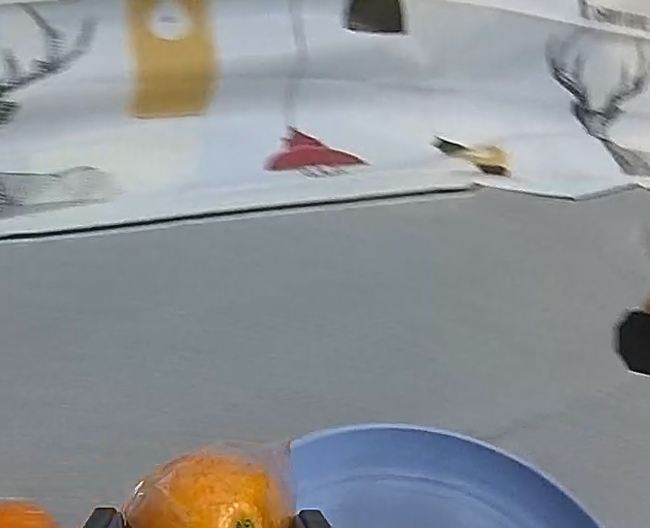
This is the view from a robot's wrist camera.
What's nearer the camera in this picture, pixel (230,487) or pixel (146,392)?
Pixel (230,487) is nearer the lens.
Determine whether pixel (256,433) is positioned at a distance of less than 20 cm from the camera. Return a boolean.
False
How far off is pixel (226,74) from whoever took this picture (centimetres)? No need to be exact.
Close to 54 cm.
